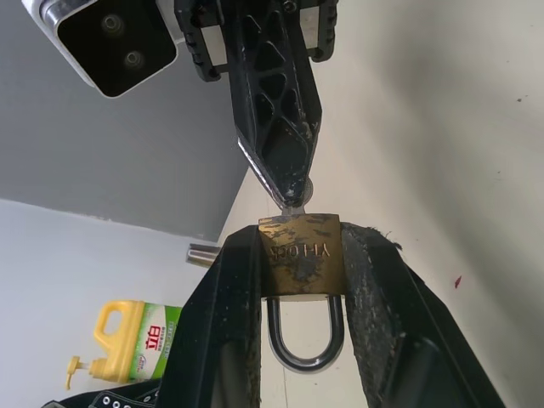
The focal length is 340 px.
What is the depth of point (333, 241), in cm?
9.1
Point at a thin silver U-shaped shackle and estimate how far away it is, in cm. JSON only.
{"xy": [297, 365], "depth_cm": 9.5}
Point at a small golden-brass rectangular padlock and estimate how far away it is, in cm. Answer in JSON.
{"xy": [303, 242], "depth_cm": 9.0}
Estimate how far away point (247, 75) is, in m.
0.108
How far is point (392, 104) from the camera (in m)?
0.254
